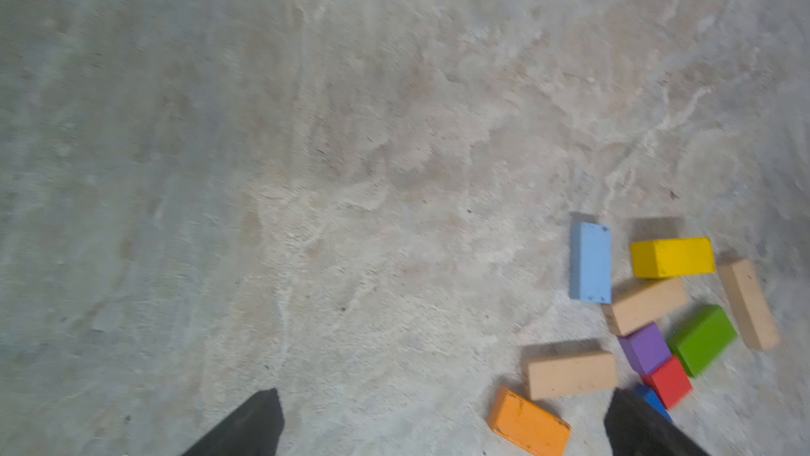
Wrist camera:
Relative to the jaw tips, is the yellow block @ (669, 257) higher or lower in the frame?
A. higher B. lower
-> A.
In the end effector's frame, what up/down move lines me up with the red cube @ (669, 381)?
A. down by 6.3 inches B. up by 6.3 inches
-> A.
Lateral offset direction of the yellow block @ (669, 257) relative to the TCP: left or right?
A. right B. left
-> A.
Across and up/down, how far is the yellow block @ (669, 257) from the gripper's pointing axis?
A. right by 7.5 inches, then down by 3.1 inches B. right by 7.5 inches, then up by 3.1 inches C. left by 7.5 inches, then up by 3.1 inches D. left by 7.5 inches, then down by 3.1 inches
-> A.
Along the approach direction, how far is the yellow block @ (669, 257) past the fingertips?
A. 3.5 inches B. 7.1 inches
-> B.
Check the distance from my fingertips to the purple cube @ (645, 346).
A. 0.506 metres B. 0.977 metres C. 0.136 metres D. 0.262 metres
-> D.
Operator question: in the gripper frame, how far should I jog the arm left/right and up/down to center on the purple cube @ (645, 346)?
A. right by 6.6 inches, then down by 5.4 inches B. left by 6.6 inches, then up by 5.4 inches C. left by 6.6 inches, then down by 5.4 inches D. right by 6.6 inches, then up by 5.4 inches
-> A.
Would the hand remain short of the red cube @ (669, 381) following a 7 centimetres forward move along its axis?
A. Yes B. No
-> A.
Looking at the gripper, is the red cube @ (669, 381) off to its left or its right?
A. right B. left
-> A.
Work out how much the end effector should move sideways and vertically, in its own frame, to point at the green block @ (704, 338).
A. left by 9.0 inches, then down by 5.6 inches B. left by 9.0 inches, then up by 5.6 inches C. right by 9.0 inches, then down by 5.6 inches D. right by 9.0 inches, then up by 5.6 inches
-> C.
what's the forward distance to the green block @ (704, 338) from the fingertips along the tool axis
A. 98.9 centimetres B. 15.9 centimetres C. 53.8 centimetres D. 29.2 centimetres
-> B.
